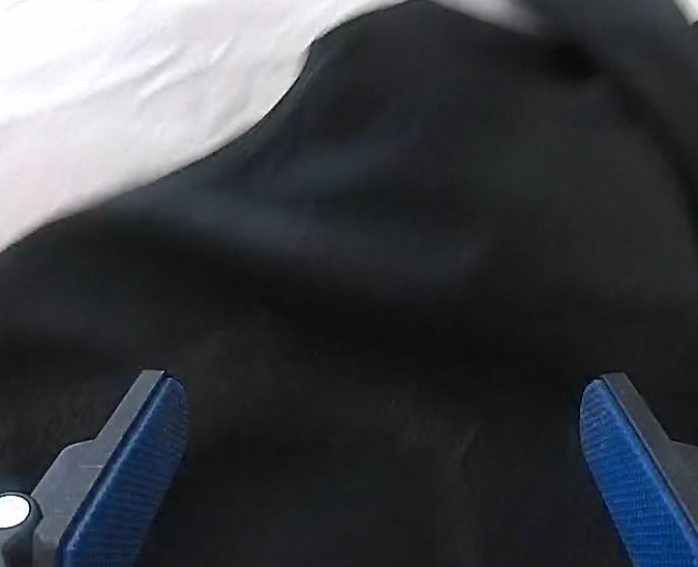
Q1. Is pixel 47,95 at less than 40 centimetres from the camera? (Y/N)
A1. Y

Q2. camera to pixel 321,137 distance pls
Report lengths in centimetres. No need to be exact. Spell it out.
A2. Twenty-five centimetres

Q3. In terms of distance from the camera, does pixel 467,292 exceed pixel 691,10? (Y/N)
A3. N

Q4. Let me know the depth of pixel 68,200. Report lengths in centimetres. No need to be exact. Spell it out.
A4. Twenty-three centimetres

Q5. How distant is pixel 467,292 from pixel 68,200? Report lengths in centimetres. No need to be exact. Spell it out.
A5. Fifteen centimetres

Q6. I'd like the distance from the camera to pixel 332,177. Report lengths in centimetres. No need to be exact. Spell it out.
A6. Twenty-four centimetres

